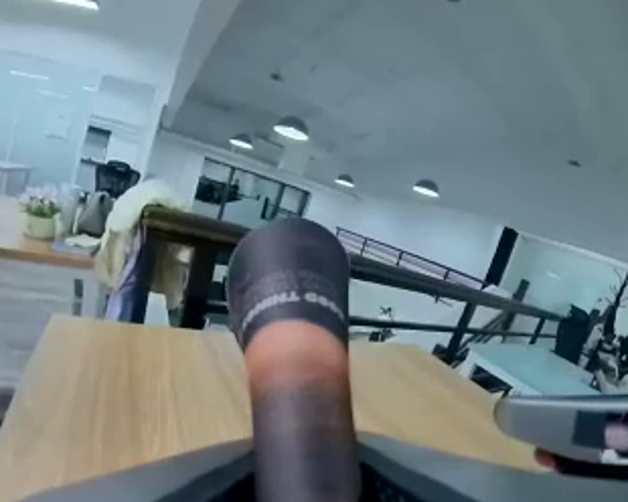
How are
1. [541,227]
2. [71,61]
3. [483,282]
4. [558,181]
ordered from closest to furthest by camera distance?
[71,61] → [558,181] → [541,227] → [483,282]

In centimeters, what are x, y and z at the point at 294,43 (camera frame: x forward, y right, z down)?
(381.6, -24.3, -286.8)

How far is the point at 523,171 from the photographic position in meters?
4.631

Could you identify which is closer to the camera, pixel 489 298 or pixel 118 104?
pixel 489 298

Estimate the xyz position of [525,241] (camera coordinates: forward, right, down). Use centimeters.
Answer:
(562.5, 434.9, -25.3)

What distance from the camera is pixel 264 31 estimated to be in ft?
12.026

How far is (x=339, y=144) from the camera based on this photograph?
22.685 feet

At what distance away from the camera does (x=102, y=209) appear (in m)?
1.113

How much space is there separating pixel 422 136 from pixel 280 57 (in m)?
2.908

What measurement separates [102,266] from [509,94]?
4.558 metres

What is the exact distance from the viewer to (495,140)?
4605 mm

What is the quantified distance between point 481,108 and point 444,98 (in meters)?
0.543

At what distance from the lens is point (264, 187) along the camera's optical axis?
7.191 metres

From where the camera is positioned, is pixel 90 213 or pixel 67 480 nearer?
pixel 67 480

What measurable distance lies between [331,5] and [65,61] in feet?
12.661

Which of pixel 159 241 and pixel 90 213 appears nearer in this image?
pixel 159 241

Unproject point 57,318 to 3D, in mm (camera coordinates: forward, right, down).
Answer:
(514, -538, 133)

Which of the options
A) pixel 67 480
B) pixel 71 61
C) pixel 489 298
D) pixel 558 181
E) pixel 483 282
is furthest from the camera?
pixel 483 282

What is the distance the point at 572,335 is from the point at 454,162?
14.101 feet

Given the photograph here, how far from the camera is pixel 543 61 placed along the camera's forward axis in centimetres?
258.7

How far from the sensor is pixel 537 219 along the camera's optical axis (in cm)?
485.1

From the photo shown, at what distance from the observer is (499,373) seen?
1253 mm

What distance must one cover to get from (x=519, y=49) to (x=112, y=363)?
13.345 ft
